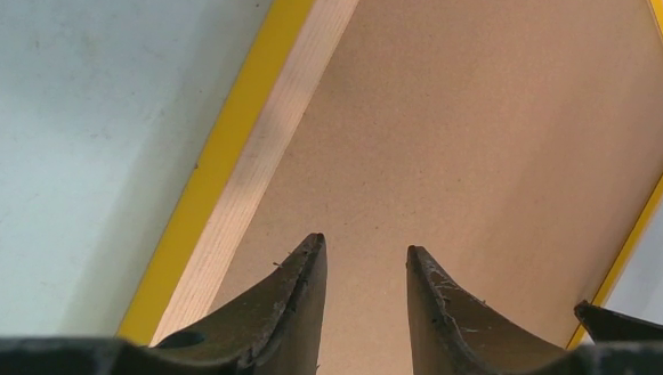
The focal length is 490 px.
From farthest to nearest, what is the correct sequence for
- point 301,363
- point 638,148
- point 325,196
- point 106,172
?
point 638,148, point 325,196, point 106,172, point 301,363

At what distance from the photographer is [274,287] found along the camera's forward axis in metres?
0.106

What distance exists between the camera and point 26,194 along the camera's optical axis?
5.24 inches

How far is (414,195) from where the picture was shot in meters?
0.218

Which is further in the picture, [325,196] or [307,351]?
[325,196]

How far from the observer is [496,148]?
243 mm

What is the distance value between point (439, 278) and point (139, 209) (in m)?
0.094

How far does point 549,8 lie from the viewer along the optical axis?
8.69 inches

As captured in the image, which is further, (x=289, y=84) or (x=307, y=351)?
(x=289, y=84)

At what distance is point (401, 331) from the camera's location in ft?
0.840

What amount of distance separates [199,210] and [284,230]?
0.117 feet

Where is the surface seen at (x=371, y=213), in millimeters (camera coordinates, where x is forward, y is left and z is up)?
(204, -17, -11)

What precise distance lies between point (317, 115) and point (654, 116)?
32.5cm

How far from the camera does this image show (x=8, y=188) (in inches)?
5.13

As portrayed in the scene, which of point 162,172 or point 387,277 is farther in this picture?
point 387,277

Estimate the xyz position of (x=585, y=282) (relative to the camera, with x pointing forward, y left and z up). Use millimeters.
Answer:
(422, -229, -85)

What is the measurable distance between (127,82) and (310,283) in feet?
0.247

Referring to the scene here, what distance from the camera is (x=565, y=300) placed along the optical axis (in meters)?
0.408

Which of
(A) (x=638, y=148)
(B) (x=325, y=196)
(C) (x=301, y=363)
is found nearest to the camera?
(C) (x=301, y=363)

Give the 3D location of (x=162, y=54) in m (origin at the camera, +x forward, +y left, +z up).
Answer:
(0.140, 0.046, 0.037)

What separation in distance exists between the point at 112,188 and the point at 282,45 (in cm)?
6.4

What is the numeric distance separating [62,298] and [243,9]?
3.96 inches

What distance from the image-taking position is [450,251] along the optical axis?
0.837 ft
